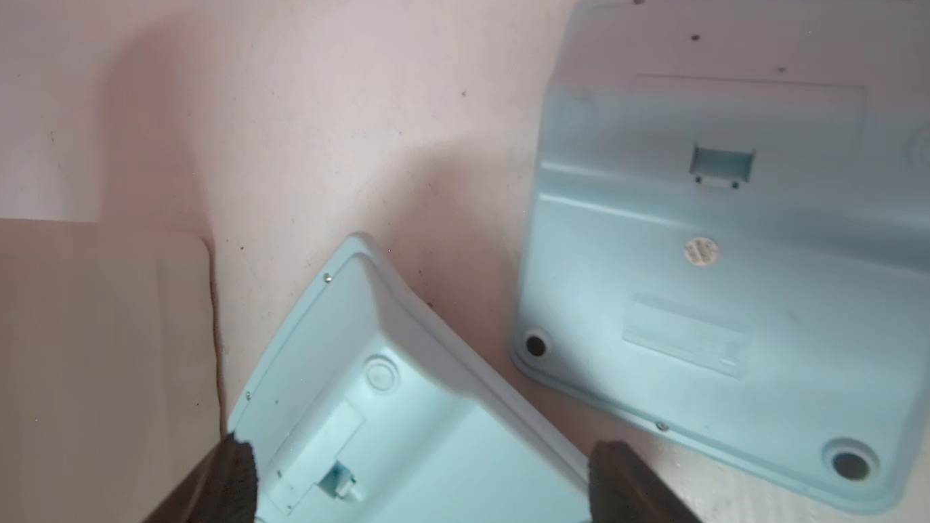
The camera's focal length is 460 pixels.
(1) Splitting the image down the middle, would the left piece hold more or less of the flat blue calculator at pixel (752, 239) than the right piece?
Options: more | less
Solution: less
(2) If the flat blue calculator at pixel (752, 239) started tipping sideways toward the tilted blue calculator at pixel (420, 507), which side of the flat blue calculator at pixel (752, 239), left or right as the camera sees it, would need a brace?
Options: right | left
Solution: left
